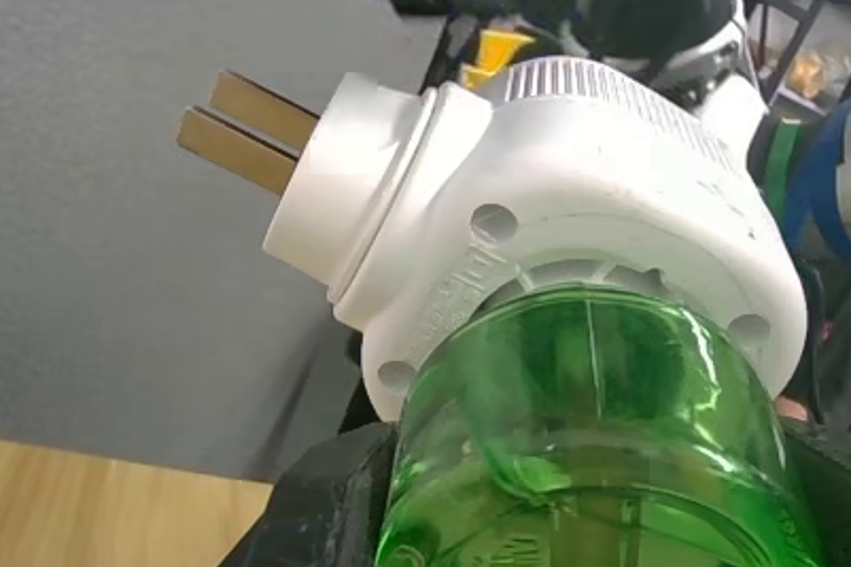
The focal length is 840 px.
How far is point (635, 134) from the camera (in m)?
0.10
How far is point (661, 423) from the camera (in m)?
0.08
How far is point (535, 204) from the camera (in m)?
0.10
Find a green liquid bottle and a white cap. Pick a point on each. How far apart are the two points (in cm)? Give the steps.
Green liquid bottle: at (601, 553), depth ~ 7.8 cm
White cap: at (336, 198), depth ~ 10.6 cm
Gap in the image plane ~ 5.0 cm
Depth gap = 10.6 - 7.8 = 2.8 cm
Distance = sqrt(gap in the image plane**2 + depth gap**2) = sqrt(5.0**2 + 2.8**2) = 5.7 cm
